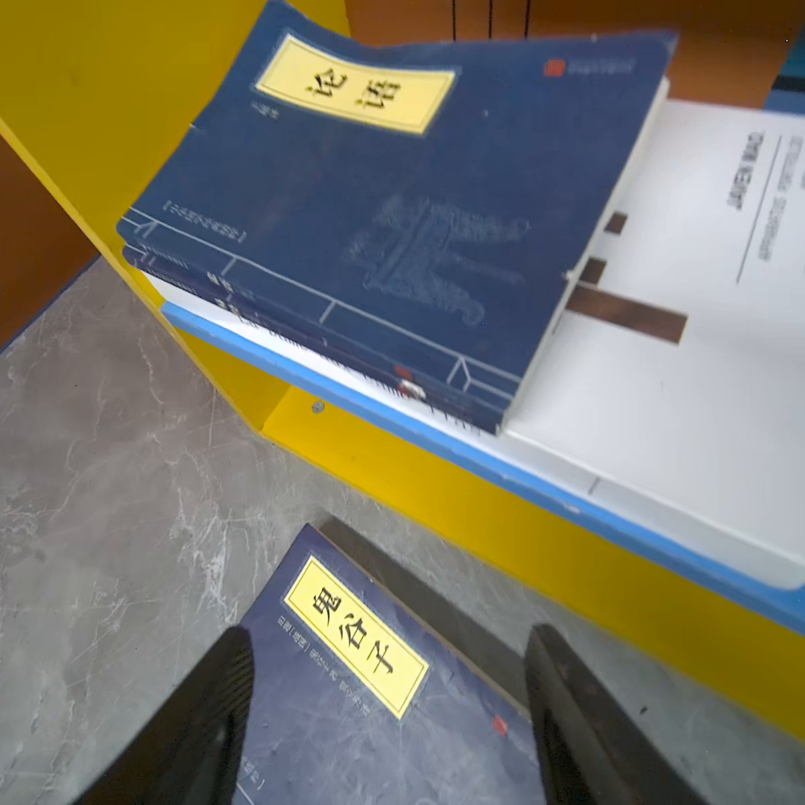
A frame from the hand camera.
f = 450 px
What's the span of the yellow label at x=382, y=661 along its longest direction? In cm, please. -> 8.9 centimeters
The yellow label at x=382, y=661 — how wide is it in reality? In cm, please. -> 2.9 centimeters
whats closer to the camera the yellow label at x=382, y=661 or the cover at x=386, y=186 -> The cover
